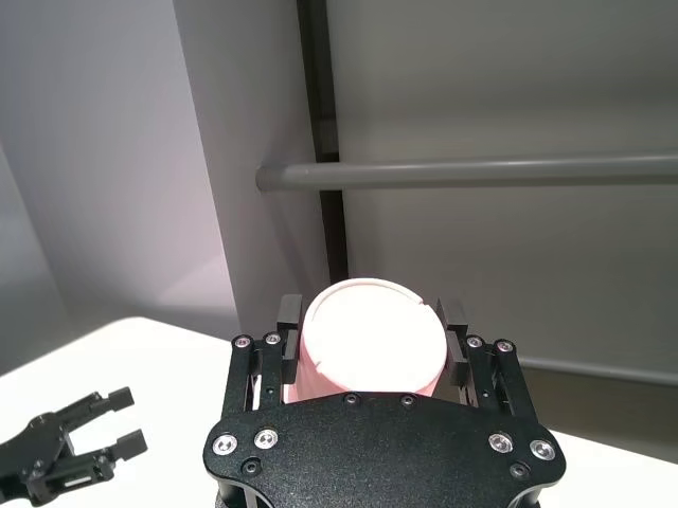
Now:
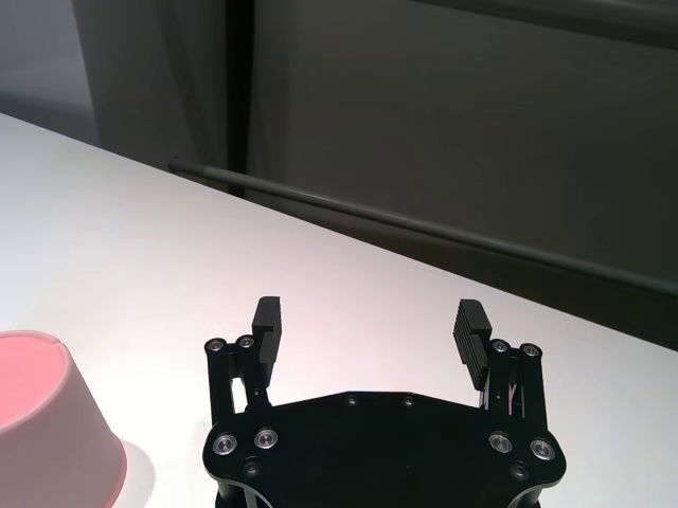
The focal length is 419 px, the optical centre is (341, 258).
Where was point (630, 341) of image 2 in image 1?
out of view
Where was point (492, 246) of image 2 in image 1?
[605, 374]
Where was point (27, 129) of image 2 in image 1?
[194, 338]
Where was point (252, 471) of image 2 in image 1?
on the gripper
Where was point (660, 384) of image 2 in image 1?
out of view
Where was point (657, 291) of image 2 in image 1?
out of view
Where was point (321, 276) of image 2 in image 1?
hidden
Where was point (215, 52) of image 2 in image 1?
[316, 235]
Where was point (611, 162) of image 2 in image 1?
out of view
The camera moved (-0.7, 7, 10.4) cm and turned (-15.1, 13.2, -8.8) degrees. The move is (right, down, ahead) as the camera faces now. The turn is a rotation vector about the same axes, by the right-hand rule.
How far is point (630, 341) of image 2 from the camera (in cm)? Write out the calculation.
Match in image 1: out of view, so can't triangulate
Estimated depth ≈ 36.2 cm
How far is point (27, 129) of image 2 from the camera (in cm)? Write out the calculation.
Match in image 1: (194, 338)
Lens distortion: small
Corrected for the turn = (194, 338) rotated by (15.1, -13.2, 8.8) degrees = (72, 195)
Parallax in y = 195 - 129 = 66 px
Pixels from centre = 195 - 258 = -63 px
Depth = (focal length · move down - pixels from centre · move ahead) / parallax = (419 · 7 - (-63) · 10.4) / 66 = (2933 - (-655.2)) / 66 = 3588.2 / 66 = 54.4 cm
